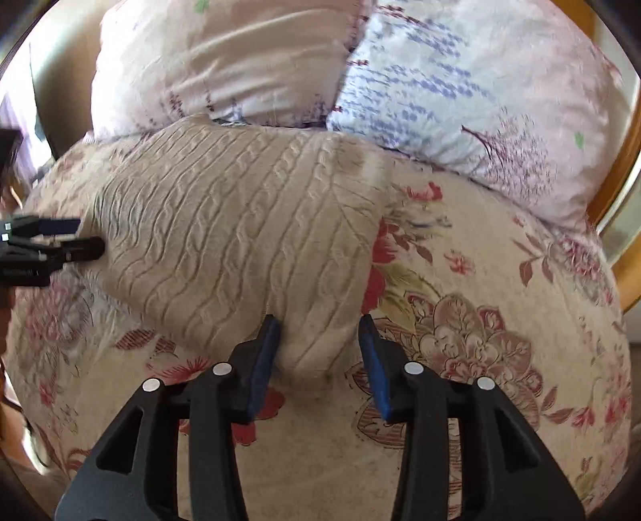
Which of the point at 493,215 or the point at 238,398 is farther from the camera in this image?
the point at 493,215

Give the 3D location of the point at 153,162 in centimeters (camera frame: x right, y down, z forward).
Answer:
(-13.2, -7.7, 15.1)

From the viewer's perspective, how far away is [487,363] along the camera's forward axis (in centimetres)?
12.2

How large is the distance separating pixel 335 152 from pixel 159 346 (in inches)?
6.89

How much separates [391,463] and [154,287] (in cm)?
15.3

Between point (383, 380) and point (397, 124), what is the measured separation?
24.3 centimetres

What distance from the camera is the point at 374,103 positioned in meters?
0.22

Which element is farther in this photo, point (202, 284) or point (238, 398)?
point (202, 284)

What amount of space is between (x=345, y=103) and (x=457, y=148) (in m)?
0.13

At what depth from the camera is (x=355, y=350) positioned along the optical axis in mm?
128

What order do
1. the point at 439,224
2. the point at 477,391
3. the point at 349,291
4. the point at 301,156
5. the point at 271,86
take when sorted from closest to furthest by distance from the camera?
the point at 477,391
the point at 349,291
the point at 301,156
the point at 439,224
the point at 271,86

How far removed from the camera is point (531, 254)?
0.607 ft

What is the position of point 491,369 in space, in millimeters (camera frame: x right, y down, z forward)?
(110, 70, 119)

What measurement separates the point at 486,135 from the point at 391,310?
20.8 centimetres

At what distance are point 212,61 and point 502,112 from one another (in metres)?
0.33

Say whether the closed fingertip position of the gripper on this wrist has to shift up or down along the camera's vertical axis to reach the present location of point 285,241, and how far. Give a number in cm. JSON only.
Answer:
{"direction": "up", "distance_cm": 4.6}

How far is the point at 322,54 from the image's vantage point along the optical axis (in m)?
0.22

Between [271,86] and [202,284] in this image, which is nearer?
[202,284]

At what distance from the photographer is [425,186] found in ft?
0.76

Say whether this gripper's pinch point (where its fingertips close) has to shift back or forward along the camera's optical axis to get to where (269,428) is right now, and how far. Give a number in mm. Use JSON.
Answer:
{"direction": "back", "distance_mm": 31}

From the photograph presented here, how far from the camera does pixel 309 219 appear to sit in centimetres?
12.8

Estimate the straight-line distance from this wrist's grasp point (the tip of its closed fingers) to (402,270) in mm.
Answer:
73

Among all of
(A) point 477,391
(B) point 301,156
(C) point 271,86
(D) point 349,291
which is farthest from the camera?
(C) point 271,86

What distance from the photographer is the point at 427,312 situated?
0.14m

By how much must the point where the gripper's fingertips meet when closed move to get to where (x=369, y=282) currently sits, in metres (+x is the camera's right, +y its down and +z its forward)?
(0.031, -0.022, 0.030)

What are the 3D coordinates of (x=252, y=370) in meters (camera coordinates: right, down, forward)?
(-0.023, 0.037, 0.076)

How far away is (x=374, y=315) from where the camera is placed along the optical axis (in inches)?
5.65
